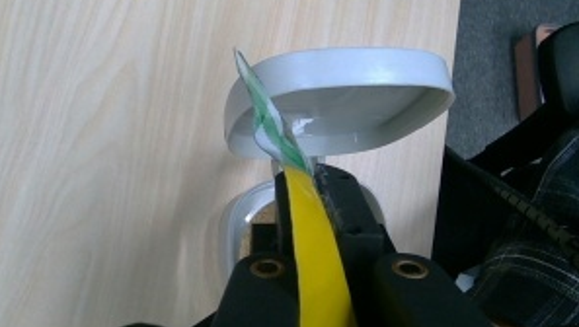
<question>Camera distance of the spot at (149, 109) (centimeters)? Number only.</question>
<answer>28.0</answer>
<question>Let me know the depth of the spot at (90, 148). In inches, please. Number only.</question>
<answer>10.5</answer>
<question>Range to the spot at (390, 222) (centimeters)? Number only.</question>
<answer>30.8</answer>
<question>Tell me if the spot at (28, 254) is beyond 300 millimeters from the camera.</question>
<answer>no</answer>
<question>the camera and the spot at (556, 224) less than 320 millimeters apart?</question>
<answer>yes</answer>
